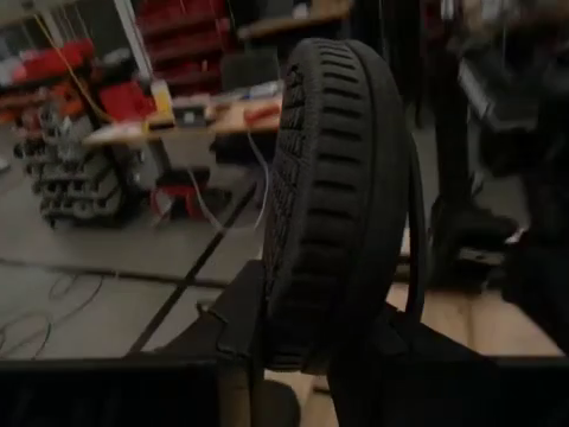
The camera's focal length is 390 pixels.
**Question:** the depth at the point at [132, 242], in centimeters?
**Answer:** 296.6 centimeters.

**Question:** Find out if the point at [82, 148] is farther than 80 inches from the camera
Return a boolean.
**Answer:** True

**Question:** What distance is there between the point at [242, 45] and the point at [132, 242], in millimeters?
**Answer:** 3105 millimeters.

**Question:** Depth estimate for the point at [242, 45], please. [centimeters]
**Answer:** 486.1 centimeters.

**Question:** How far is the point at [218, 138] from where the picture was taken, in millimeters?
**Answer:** 3035 millimeters.

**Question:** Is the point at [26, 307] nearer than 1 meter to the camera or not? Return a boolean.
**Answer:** False

